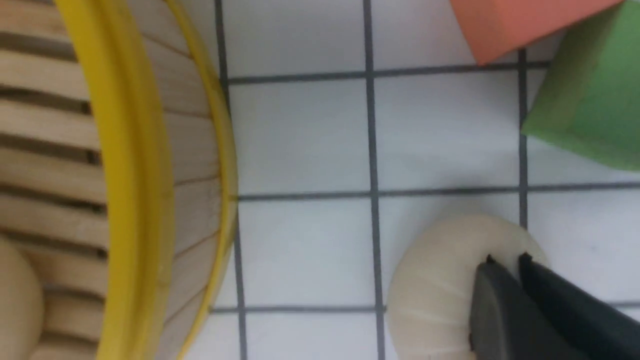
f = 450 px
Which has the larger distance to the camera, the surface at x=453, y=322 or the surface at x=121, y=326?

The surface at x=453, y=322 is the farther one.

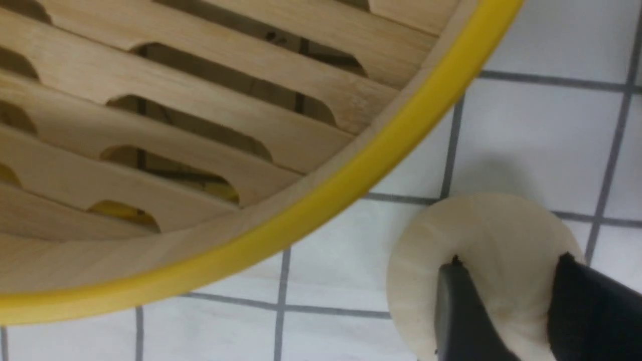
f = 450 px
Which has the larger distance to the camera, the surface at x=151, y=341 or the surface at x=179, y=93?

The surface at x=151, y=341 is the farther one.

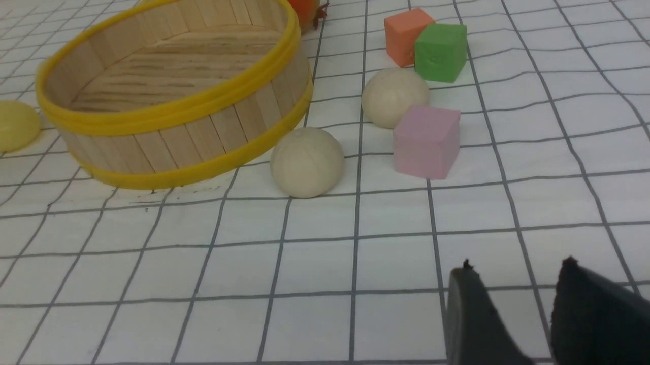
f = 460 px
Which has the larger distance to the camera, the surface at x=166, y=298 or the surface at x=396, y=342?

The surface at x=166, y=298 is the farther one.

